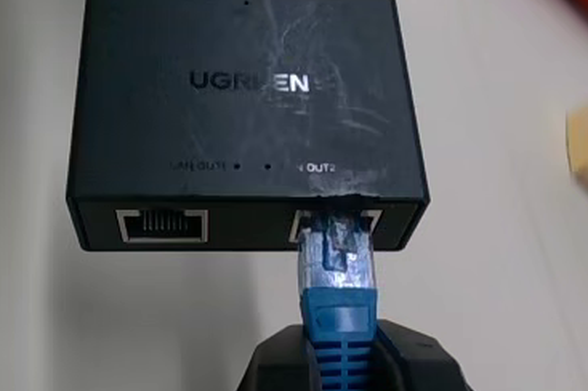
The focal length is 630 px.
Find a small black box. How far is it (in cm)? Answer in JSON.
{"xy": [242, 109], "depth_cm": 10.4}
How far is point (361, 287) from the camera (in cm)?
10.0
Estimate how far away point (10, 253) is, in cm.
14.1
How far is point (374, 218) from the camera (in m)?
0.106
